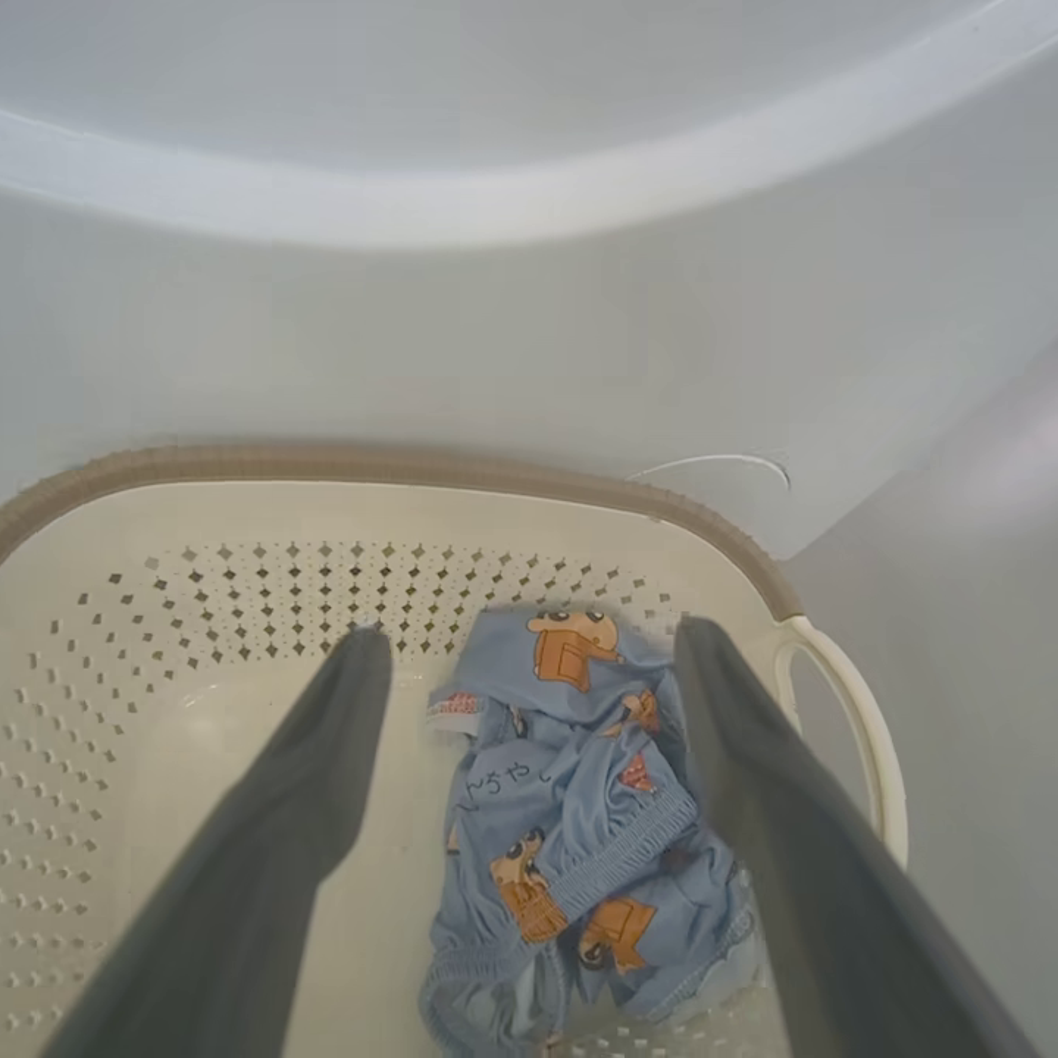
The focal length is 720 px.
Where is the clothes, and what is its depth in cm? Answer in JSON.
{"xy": [584, 823], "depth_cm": 27.9}
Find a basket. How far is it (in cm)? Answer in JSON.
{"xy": [348, 462], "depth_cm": 26.1}
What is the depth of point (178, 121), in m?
0.17
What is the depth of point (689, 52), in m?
0.18
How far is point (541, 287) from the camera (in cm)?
21.7
